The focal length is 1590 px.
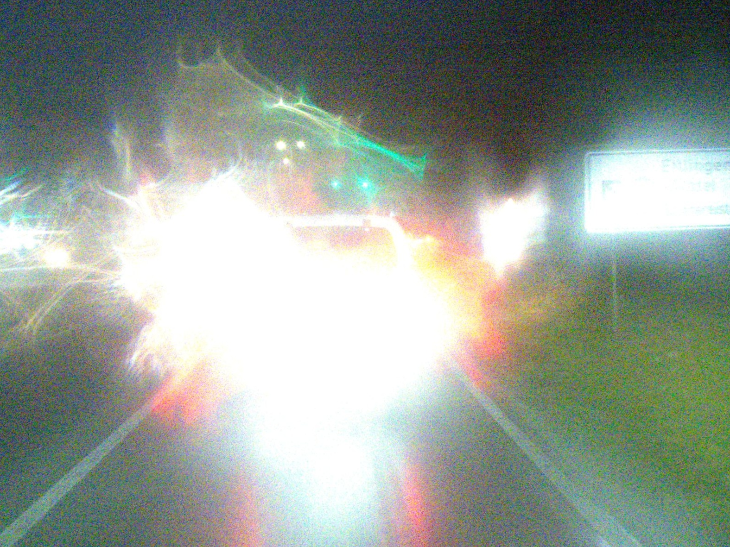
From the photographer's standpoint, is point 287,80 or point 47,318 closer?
point 287,80

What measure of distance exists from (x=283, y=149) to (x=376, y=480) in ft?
9.68

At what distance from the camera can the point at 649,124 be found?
1738 centimetres

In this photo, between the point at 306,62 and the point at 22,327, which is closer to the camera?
the point at 306,62

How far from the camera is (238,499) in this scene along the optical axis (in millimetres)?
13702

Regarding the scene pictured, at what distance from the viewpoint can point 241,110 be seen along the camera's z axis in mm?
13768

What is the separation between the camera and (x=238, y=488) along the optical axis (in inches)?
538

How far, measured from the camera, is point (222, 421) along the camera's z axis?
13710 mm

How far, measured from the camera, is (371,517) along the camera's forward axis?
13751 mm

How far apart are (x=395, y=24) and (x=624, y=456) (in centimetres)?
496

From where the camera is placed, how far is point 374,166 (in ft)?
45.5

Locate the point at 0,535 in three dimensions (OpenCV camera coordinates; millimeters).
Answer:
(-1861, 1330, 8096)

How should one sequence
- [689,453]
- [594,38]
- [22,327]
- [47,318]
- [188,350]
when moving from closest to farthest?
[689,453] → [188,350] → [594,38] → [22,327] → [47,318]

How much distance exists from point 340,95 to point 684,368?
382 cm

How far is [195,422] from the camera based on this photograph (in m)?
13.7

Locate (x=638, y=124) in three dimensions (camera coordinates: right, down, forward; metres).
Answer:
(2.99, -1.62, 17.40)

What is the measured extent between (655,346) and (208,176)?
474 cm

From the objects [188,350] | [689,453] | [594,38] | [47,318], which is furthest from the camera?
[47,318]

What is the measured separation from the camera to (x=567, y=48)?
1741cm

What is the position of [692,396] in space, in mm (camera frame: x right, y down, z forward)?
(2641, 988, 12857)

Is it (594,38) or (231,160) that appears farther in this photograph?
(594,38)

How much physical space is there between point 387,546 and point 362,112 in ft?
12.2

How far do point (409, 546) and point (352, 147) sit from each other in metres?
3.47
